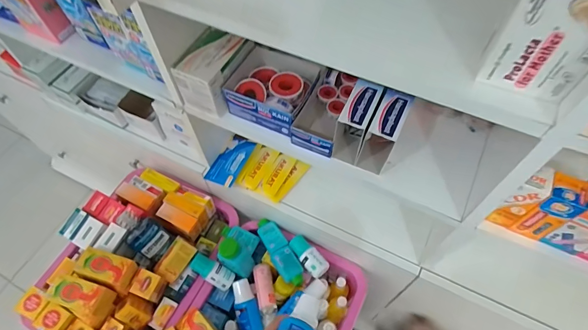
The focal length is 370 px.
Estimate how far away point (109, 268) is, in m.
0.672
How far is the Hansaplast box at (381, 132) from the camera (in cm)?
53.0
